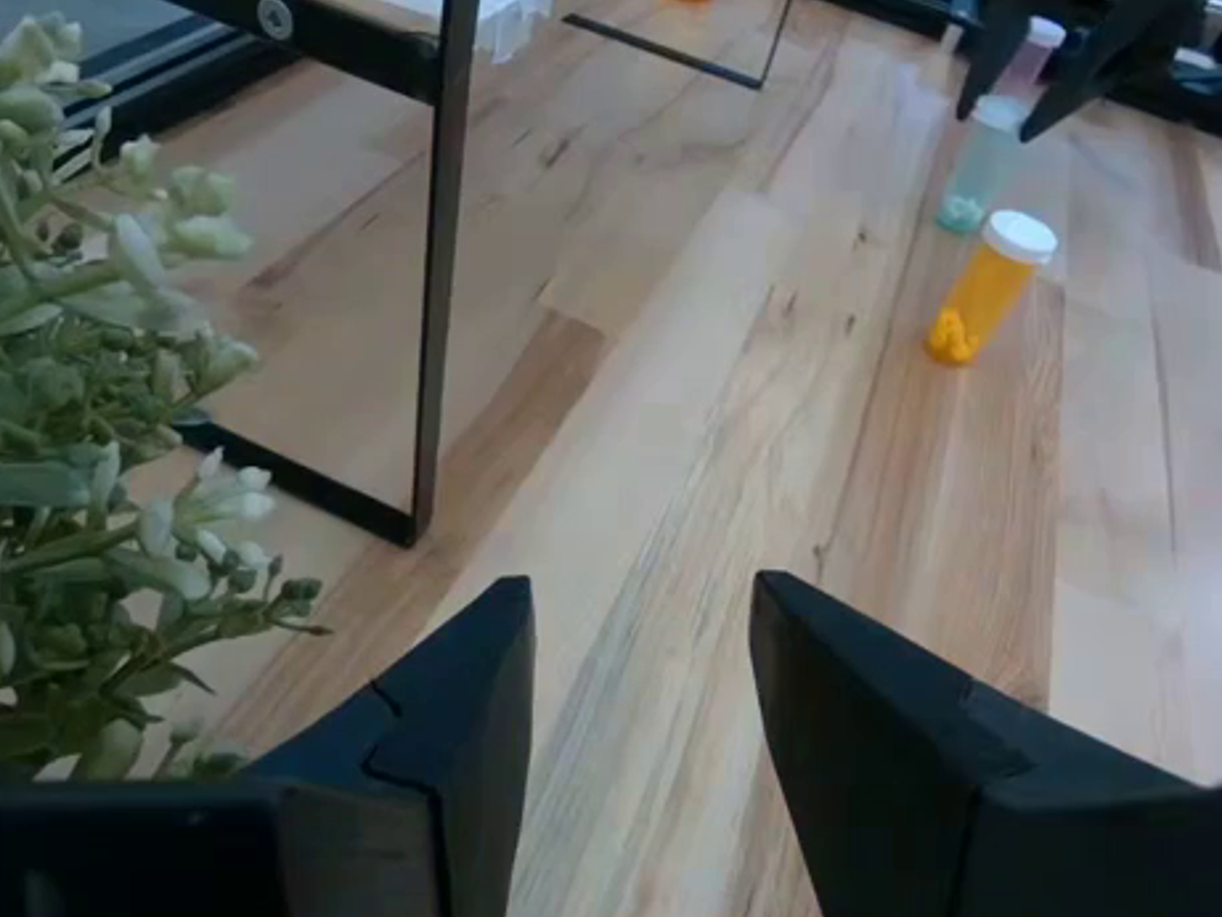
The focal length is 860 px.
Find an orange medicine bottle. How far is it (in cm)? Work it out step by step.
Position in the image: (1016, 245)
Edges: (953, 364), (1029, 219)
Size in pixels = √((1029 − 953)² + (364 − 219)²) = 164 px
Real size ≈ 6.5 cm
Distance = focal length × real size ÷ size in pixels = 860 × 6.5 ÷ 164 = 34.1 cm
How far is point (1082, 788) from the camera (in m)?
0.06
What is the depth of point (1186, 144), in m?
0.59
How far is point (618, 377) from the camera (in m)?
0.33
